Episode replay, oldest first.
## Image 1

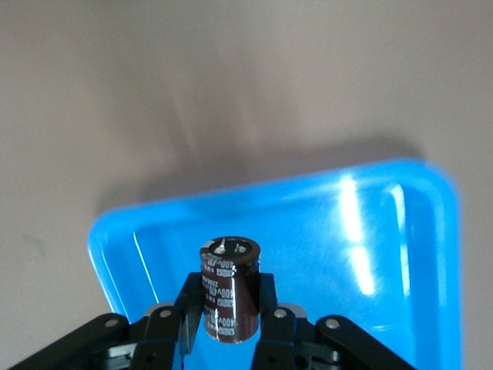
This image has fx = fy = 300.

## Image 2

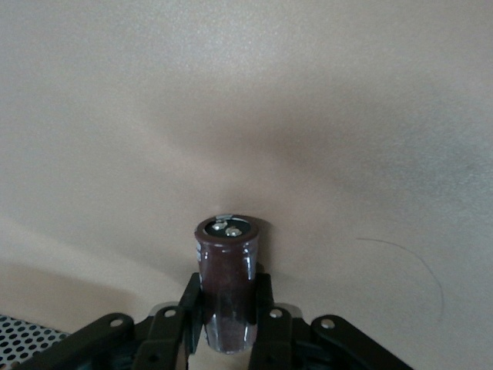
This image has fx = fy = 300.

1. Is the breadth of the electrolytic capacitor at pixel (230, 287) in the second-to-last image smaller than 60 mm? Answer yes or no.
yes
